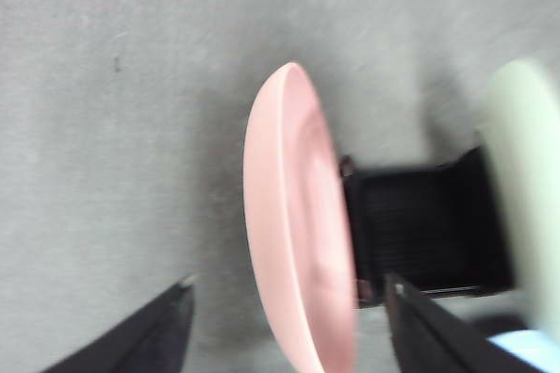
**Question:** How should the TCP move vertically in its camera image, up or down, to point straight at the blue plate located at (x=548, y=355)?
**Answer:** down

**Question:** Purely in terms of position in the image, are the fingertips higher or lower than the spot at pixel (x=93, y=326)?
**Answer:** higher

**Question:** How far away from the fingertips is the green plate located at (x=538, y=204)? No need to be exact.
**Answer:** roughly 15 cm

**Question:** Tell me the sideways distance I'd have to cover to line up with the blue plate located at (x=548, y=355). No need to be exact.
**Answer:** right: 21 cm

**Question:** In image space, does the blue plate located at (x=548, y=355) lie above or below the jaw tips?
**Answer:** below

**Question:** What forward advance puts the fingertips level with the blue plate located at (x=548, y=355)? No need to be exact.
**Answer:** roughly 17 cm

